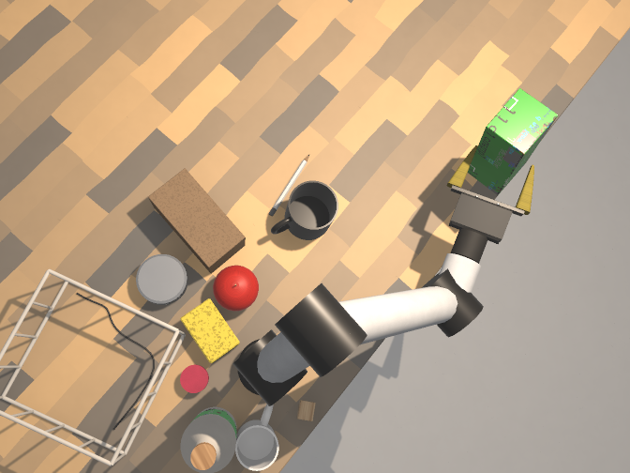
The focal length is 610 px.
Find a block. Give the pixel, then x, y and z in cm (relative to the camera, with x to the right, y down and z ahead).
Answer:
(306, 410), at (-1.5, 29.3, 102.8)

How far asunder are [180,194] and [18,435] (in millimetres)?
472

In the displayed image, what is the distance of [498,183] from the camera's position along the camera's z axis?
1027 millimetres

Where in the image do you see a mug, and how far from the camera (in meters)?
[308,211], 1.115 meters

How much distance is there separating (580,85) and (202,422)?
0.98 metres

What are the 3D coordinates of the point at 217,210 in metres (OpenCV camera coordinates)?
(-0.165, -0.043, 1.023)

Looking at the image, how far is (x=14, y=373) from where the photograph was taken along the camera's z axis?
99.6cm

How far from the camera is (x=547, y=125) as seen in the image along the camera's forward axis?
2.869ft

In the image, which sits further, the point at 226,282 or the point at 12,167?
the point at 12,167

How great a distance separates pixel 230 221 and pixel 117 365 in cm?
30.9

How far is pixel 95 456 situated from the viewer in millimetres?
888

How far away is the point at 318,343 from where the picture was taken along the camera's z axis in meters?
0.66

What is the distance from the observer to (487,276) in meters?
2.12

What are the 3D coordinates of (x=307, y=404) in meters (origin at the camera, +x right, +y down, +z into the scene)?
(-0.012, 0.283, 1.030)

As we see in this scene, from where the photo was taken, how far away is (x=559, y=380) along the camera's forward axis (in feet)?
6.80

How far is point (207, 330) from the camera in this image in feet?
3.34

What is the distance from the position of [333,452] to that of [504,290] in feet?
2.62

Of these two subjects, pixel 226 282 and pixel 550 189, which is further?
pixel 550 189

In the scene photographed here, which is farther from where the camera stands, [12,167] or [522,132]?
[12,167]
